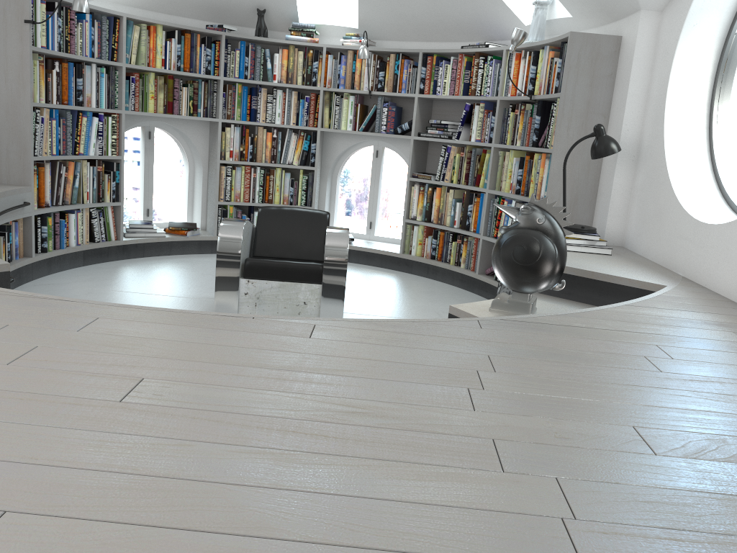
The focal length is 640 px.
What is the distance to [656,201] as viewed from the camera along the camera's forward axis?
3763 mm

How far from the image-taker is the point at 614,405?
1.54 metres

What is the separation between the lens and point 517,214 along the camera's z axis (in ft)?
9.55

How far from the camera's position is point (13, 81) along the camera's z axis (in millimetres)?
4427

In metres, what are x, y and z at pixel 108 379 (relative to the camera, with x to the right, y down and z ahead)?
(-0.58, 0.27, 1.43)

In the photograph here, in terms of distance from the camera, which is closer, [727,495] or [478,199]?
[727,495]

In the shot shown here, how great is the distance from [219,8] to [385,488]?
5667 millimetres

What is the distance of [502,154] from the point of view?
207 inches

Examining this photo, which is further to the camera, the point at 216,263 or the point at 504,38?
the point at 504,38

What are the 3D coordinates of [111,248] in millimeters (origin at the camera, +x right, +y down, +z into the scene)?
(-2201, -74, 5472)

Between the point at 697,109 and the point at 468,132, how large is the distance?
220cm

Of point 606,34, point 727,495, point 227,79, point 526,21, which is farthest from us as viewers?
point 227,79

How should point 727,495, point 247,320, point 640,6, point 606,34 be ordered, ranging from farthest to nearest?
1. point 606,34
2. point 640,6
3. point 247,320
4. point 727,495

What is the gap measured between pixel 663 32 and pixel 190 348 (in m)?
3.55

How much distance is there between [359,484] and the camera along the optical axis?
3.61 feet

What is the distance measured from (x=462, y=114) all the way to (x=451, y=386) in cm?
433

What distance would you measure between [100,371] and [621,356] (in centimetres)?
146

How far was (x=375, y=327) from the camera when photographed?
6.52 feet

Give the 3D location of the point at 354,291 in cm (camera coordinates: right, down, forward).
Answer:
(-11, 28, 520)

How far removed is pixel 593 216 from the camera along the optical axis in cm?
446

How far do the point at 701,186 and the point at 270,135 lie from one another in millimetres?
3882

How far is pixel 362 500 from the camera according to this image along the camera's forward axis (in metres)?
1.05
